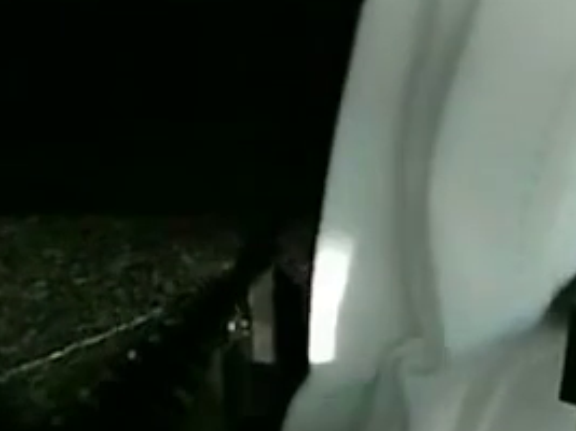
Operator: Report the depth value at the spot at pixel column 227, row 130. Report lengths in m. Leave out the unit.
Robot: 0.126
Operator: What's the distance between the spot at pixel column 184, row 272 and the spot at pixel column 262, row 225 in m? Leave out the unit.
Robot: 0.013
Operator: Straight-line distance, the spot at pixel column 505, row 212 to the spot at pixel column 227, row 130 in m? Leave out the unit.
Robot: 0.045
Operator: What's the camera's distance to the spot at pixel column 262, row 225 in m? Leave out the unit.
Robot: 0.133
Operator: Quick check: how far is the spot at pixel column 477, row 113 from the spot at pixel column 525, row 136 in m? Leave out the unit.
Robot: 0.008
